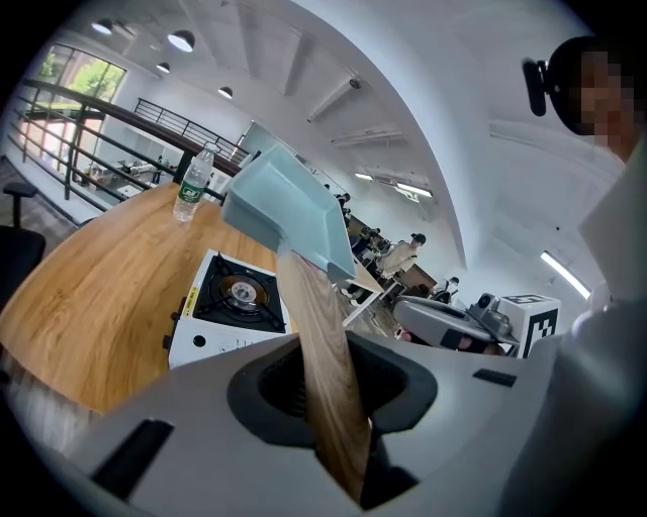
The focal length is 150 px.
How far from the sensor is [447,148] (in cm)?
108.6

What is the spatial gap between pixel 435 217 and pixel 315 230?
503.7 centimetres

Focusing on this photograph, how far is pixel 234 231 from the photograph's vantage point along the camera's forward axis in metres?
0.691

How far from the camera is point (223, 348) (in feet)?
0.738

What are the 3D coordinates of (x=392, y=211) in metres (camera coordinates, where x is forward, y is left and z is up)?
(4.900, -2.375, 1.574)

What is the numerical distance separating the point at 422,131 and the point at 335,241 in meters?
1.473

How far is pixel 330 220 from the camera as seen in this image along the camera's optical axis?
9.72 inches

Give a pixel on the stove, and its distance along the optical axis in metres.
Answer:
(234, 302), 0.318 metres

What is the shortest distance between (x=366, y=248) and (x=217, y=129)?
666.2 centimetres

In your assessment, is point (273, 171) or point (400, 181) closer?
point (273, 171)

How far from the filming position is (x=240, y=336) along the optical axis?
0.265 metres

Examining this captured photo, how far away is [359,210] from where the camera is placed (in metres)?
5.916

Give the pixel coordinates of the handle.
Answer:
(325,353)

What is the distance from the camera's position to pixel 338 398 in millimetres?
62

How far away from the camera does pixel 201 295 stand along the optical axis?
27.4 cm

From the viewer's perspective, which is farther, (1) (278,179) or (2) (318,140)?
(2) (318,140)

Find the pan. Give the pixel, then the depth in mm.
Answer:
[287,207], 195 mm

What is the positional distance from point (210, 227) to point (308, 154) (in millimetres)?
5992

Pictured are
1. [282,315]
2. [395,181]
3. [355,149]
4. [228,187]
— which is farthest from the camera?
[355,149]

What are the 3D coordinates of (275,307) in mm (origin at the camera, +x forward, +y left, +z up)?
(394, 132, -138)
